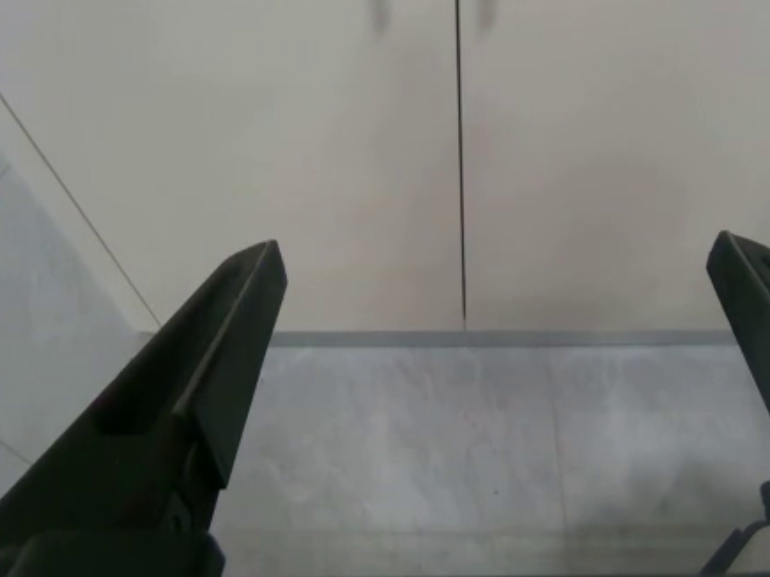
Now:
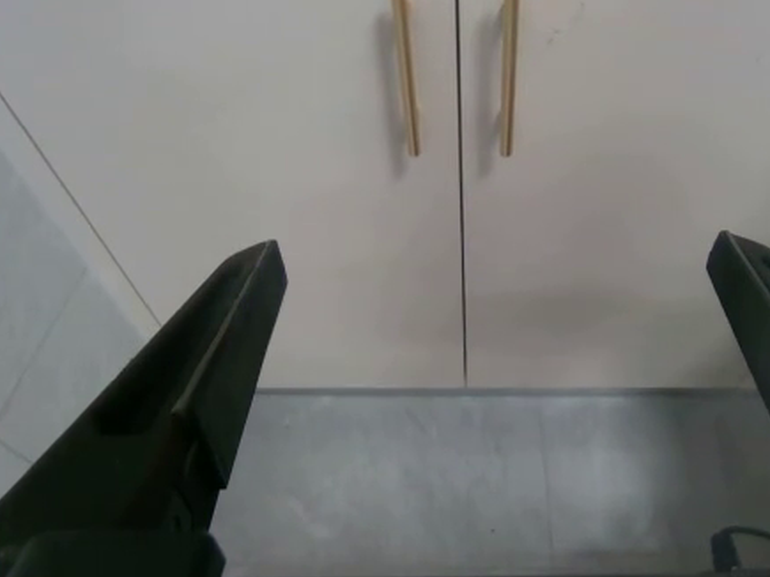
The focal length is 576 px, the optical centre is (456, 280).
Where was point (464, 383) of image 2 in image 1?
[463, 326]
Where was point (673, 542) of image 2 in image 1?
[704, 503]
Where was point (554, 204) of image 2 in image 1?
[568, 72]
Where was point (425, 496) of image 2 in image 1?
[418, 454]
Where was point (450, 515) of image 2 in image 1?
[447, 476]
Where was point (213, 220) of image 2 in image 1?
[155, 97]
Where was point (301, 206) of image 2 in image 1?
[261, 75]
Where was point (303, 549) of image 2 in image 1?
[277, 514]
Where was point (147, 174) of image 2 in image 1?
[68, 27]
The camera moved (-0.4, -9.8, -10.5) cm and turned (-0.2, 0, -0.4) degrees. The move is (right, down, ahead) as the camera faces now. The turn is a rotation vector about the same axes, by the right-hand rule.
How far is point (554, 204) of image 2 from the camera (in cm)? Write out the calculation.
Same point in image 1: (568, 72)
Lens distortion: small
Corrected for the turn = (568, 72) rotated by (0.2, 0, 0.4) degrees = (570, 71)
Parallax in y = 71 − 204 = -133 px
Pixels from centre = 71 − 280 = -209 px
Depth = (focal length × move down − pixels from centre × move ahead) / parallax = (576 × (-9.8) − (-209) × (-10.5)) / (-133) = (-5644.8 − 2194.5) / (-133) = -7839.3 / (-133) = 58.9 cm
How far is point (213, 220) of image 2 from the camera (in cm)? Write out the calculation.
Same point in image 1: (155, 97)
Lens distortion: small
Corrected for the turn = (155, 97) rotated by (0.2, 0, 0.4) degrees = (156, 93)
Parallax in y = 93 − 220 = -127 px
Pixels from centre = 93 − 280 = -187 px
Depth = (focal length × move down − pixels from centre × move ahead) / parallax = (576 × (-9.8) − (-187) × (-10.5)) / (-127) = (-5644.8 − 1963.5) / (-127) = -7608.3 / (-127) = 59.9 cm
